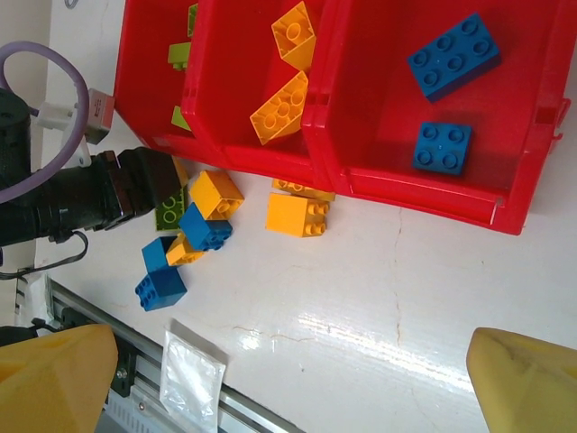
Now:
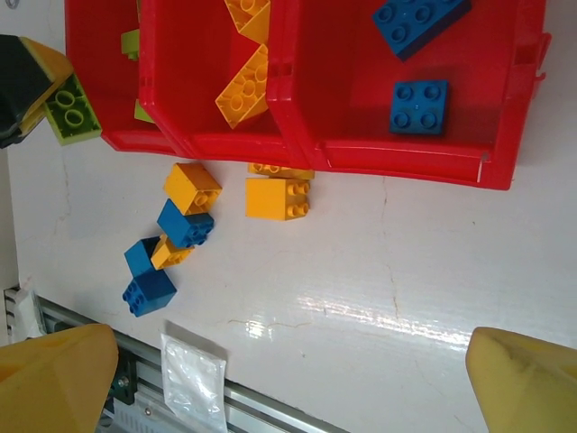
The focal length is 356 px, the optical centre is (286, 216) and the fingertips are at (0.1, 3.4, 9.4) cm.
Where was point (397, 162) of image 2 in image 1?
[415, 196]
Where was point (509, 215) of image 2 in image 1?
[518, 259]
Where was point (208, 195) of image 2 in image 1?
[230, 203]
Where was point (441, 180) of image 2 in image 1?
[455, 218]
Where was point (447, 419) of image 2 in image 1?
out of view
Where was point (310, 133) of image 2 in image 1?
[337, 159]
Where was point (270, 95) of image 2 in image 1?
[305, 120]
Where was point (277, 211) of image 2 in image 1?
[296, 228]
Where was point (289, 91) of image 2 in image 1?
[324, 119]
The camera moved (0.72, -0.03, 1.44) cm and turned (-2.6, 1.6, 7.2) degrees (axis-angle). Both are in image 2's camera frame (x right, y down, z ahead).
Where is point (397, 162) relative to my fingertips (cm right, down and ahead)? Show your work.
Match in image 1: (415, 196)
Lens distortion: small
Corrected for the turn = (415, 196) rotated by (2.6, -1.6, -7.2) degrees = (400, 165)
Disparity in x = 400 - 397 = 3 px, too small to triangulate
Depth ≈ 21.0 cm
Right of the camera = (x - centre x) × depth / focal length = (397 - 286) × 21.0 / 356 = 6.5 cm
Down from the camera = (y - centre y) × depth / focal length = (162 - 216) × 21.0 / 356 = -3.2 cm
From the fingertips = (right, down, depth) - fingertips = (6.5, -3.2, 21.0) - (0.1, 3.4, 9.4) = (6.4, -6.6, 11.6) cm
Between the fingers? no
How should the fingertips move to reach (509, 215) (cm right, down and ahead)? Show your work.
Match in image 1: (518, 259)
Lens distortion: small
Corrected for the turn = (518, 259) rotated by (2.6, -1.6, -7.2) degrees = (506, 214)
Disparity in x = 506 - 509 = -3 px, too small to triangulate
Depth ≈ 21.4 cm
Right of the camera ≈ 13.6 cm
Down from the camera ≈ -0.1 cm
From the fingertips = (right, down, depth) - fingertips = (13.6, -0.1, 21.4) - (0.1, 3.4, 9.4) = (13.5, -3.5, 12.0) cm
Between the fingers? no
